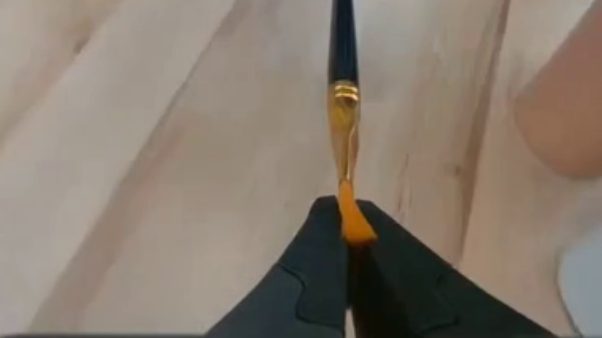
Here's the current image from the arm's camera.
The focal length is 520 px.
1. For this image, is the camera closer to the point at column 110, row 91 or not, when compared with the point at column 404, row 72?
yes
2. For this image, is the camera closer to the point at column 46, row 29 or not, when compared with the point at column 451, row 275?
no
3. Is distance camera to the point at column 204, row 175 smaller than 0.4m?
yes
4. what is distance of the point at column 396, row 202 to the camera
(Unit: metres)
0.22m
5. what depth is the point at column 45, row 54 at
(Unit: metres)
0.22m
